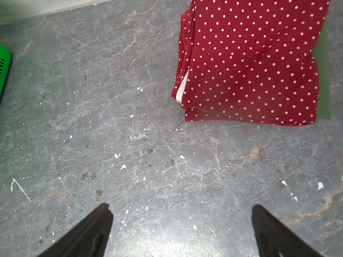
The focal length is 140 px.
**Question:** What horizontal-and-vertical displacement aligns the gripper with the green skirt at 323,93?
(1) 8.7 inches to the left and 1.3 inches up
(2) 8.7 inches to the right and 1.3 inches up
(3) 8.7 inches to the right and 1.3 inches down
(4) 8.7 inches to the left and 1.3 inches down
**Answer:** (2) 8.7 inches to the right and 1.3 inches up

**Question:** What horizontal-and-vertical displacement aligns the gripper with the folded red skirt at 251,66?
(1) 3.7 inches to the right and 2.8 inches up
(2) 3.7 inches to the left and 2.8 inches down
(3) 3.7 inches to the left and 2.8 inches up
(4) 3.7 inches to the right and 2.8 inches down
**Answer:** (1) 3.7 inches to the right and 2.8 inches up

